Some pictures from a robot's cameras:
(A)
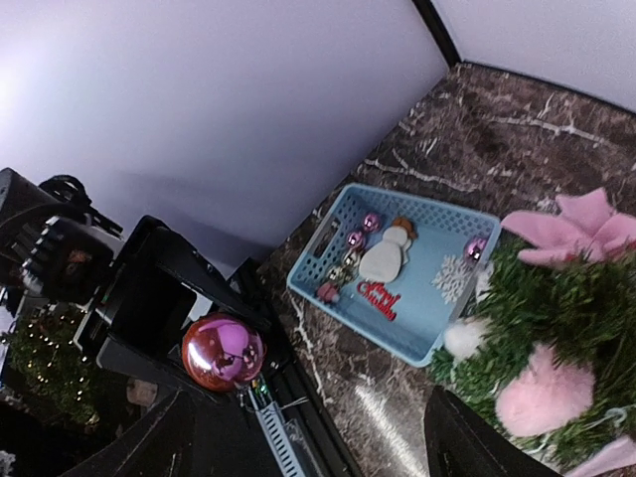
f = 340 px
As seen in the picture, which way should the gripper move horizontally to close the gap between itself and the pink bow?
right
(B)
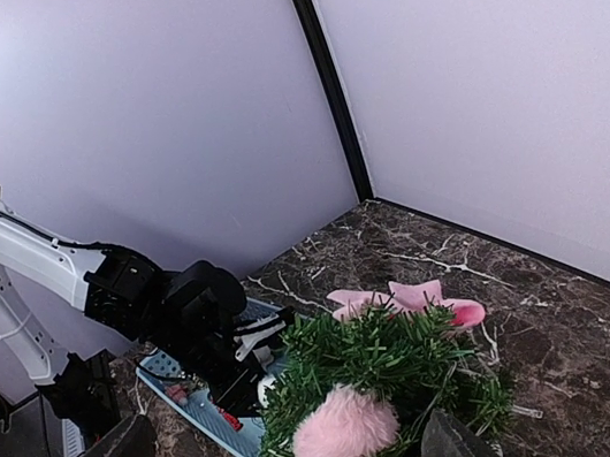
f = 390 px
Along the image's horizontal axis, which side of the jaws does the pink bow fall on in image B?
right
